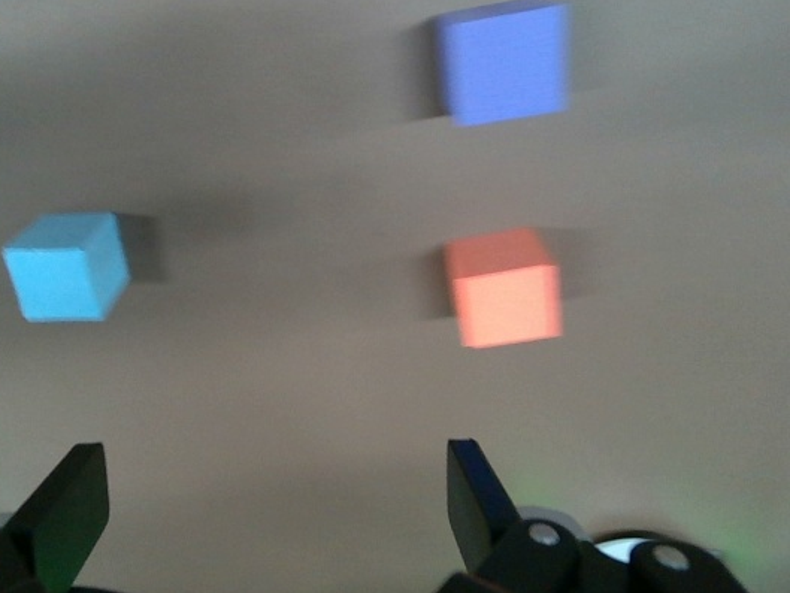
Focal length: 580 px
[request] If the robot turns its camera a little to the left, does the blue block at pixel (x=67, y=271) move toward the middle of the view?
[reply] yes
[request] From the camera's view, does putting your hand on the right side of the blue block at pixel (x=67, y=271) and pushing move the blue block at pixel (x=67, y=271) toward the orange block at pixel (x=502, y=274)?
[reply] no
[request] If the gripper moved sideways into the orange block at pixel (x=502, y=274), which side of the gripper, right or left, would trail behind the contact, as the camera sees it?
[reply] left
